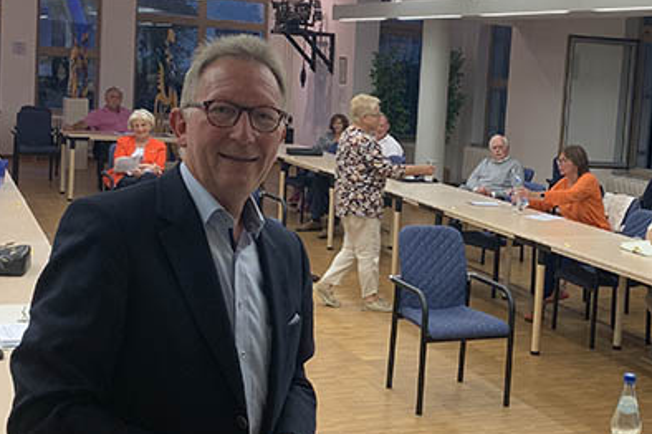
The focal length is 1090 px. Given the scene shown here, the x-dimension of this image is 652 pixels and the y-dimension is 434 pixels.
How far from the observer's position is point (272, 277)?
1958 mm

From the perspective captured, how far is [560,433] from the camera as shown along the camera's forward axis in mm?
5868

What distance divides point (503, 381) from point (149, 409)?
5.33 metres

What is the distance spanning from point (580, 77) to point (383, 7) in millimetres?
2892

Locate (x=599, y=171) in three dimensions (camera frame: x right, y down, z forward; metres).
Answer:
(3.85, -0.65, 15.14)

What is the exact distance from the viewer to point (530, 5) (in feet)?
38.6

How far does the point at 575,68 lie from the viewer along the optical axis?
15018mm

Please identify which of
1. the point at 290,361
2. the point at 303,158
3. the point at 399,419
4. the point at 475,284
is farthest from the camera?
the point at 303,158

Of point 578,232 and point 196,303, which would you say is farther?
point 578,232

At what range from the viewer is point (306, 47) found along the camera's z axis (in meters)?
19.2

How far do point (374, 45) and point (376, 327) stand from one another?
1116 cm

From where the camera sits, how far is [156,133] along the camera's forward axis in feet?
57.2

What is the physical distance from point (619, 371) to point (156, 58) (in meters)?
13.2

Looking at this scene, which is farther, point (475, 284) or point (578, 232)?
point (475, 284)

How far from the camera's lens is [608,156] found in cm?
1531

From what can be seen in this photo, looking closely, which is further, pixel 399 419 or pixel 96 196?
pixel 399 419

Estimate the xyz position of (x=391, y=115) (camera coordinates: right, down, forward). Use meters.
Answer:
(1.08, -1.67, 18.04)

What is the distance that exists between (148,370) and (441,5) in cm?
1264

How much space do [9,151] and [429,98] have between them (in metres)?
6.81

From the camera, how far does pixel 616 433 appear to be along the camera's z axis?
292 cm

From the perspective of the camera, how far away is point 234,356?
175 centimetres

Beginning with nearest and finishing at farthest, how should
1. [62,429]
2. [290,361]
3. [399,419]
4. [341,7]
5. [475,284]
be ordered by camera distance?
[62,429], [290,361], [399,419], [475,284], [341,7]

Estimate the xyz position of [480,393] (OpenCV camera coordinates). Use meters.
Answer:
(0.94, 1.08, 6.57)
